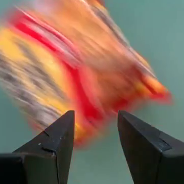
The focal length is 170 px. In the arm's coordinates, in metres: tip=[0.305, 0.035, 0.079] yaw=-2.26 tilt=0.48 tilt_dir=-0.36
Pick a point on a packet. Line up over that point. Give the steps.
Packet: pixel (70, 72)
Where the gripper would land: (104, 117)
Error right in the picture ~ -0.029 m
Error up in the picture ~ 0.040 m
Picture right, in the arm's axes = (cos(yaw), sin(yaw)) = (cos(-2.26), sin(-2.26)) = (-0.636, -0.772)
Picture up, in the arm's axes = (-sin(yaw), cos(yaw)) = (0.772, -0.636)
Move = error right * picture right + error up * picture up = -0.029 * (-0.636, -0.772) + 0.040 * (0.772, -0.636) = (0.049, -0.003) m
Target = tip + move = (0.305, 0.035) + (0.049, -0.003) = (0.354, 0.032) m
Distance to move = sqrt(0.049**2 + (-0.003)**2) = 0.049 m
Lined up already (within 0.02 m)? 0.049 >= 0.02, so no
